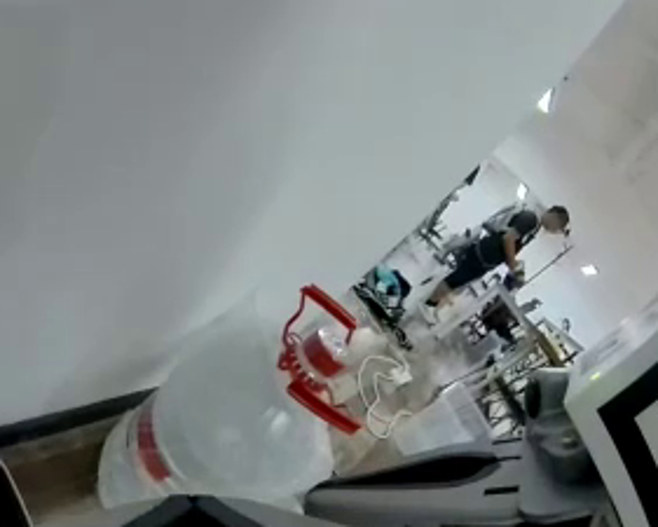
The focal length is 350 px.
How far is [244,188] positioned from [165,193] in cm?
9.8

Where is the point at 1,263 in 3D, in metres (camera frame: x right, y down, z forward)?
(-0.254, -0.011, 0.201)

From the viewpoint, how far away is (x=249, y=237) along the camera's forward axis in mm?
455

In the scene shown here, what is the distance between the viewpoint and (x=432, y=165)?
696mm

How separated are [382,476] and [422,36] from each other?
1.385 ft

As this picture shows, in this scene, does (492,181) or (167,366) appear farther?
(492,181)

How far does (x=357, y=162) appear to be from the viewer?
500mm

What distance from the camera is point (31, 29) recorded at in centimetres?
13.2

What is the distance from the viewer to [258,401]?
0.423 m

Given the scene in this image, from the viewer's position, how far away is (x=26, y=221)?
0.201 metres

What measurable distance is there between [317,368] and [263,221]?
0.646 feet

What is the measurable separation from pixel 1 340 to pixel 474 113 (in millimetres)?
781

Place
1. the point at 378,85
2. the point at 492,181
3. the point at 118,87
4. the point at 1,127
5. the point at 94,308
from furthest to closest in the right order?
the point at 492,181
the point at 378,85
the point at 94,308
the point at 118,87
the point at 1,127

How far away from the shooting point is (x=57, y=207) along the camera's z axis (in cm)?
21.7

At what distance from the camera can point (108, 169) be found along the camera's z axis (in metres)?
0.234

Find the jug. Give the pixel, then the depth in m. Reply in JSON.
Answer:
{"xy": [247, 420], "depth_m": 0.414}

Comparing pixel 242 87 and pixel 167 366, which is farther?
pixel 167 366

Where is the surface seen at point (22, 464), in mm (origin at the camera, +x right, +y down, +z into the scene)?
(-517, 356, 394)
